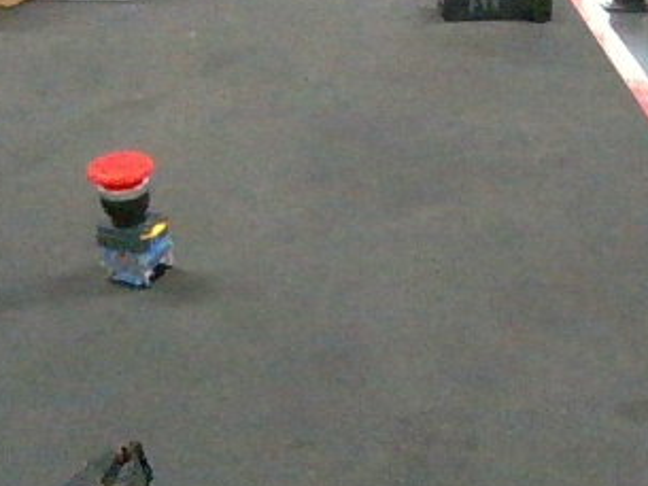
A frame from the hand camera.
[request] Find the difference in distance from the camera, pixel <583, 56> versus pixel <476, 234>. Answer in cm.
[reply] 36.4 centimetres.
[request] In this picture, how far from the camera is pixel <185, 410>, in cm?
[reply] 44.8 centimetres.
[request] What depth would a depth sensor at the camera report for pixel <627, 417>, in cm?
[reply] 42.5 centimetres.
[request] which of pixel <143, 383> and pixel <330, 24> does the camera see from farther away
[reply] Pixel <330, 24>.
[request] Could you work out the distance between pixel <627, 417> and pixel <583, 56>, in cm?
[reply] 64.4 centimetres.
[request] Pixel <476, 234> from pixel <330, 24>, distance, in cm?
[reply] 56.9 centimetres.
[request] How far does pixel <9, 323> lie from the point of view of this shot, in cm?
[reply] 52.5 centimetres.
